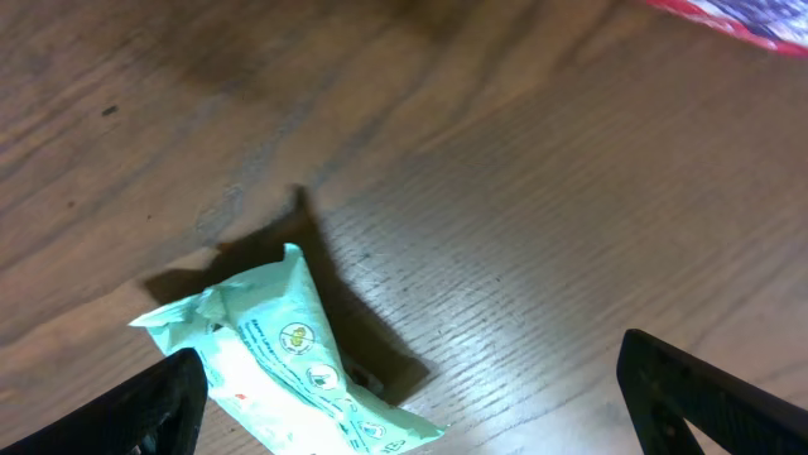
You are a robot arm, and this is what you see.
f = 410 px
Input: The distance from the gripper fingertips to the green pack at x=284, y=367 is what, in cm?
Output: approximately 7.8 cm
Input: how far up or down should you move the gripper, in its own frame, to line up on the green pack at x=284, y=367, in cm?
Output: down by 4.3 cm
